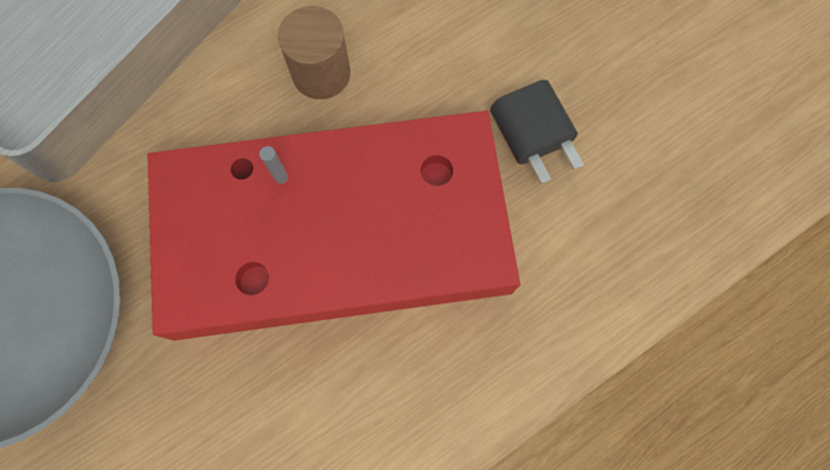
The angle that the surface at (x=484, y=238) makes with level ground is 0 deg.
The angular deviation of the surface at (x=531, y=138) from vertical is 88 deg.
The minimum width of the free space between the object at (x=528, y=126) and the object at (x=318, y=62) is 9.2 cm.
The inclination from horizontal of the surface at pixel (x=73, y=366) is 29 deg.
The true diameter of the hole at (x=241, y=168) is 1.3 cm.
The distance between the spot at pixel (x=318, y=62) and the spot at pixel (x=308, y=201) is 8.0 cm.
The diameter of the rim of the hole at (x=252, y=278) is 1.8 cm.
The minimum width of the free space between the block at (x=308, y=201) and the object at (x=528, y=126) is 0.8 cm.
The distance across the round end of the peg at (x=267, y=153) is 0.8 cm.
